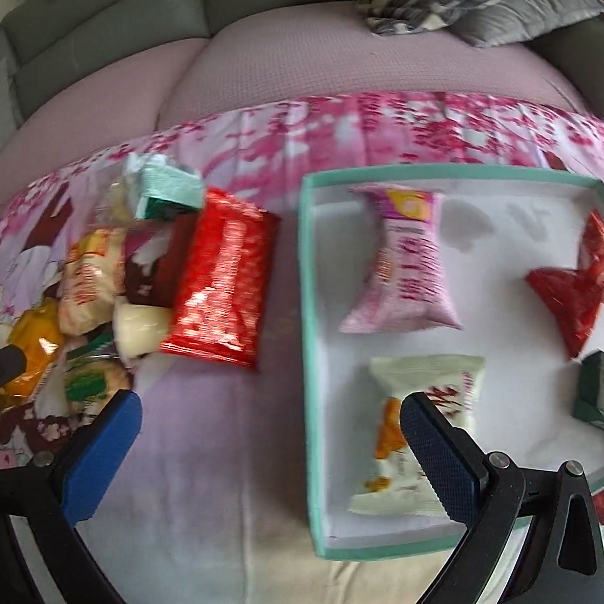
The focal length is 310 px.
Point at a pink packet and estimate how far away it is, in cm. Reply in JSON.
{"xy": [405, 297], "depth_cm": 14.8}
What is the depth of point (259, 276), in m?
0.20
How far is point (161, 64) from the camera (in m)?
0.52
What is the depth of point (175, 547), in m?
0.15
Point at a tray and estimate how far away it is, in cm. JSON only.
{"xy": [507, 221], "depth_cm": 18.1}
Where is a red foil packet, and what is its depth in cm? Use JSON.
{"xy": [221, 294], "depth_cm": 18.4}
